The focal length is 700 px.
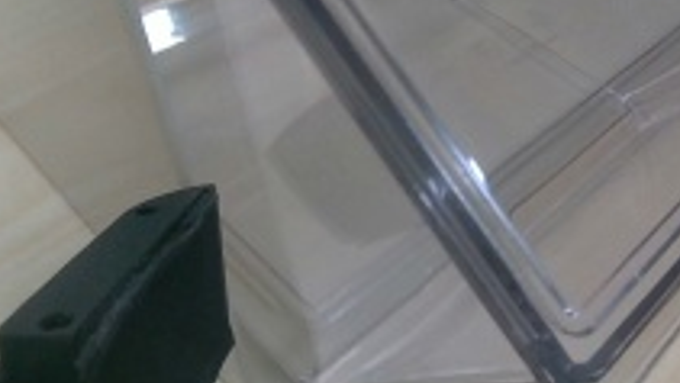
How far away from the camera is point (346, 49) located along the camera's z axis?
0.061 meters

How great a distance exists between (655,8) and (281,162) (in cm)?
15.2

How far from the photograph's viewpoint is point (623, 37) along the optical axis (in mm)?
228

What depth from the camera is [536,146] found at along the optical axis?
0.193 metres

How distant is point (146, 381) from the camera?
0.074m

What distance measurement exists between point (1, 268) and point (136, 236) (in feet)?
0.315

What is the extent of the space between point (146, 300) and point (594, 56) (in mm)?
187

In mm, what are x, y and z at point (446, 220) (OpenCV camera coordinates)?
(9, 2, 55)

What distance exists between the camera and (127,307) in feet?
0.229

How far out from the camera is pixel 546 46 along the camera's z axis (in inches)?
8.71

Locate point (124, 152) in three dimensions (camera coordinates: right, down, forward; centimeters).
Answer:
(-3.0, -0.6, 10.4)

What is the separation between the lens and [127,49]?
96 mm

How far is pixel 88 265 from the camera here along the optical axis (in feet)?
0.247

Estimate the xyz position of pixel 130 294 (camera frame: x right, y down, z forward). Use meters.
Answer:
(-0.020, 0.010, 0.071)

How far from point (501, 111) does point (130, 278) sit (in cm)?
14.9

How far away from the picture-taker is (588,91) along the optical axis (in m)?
0.209
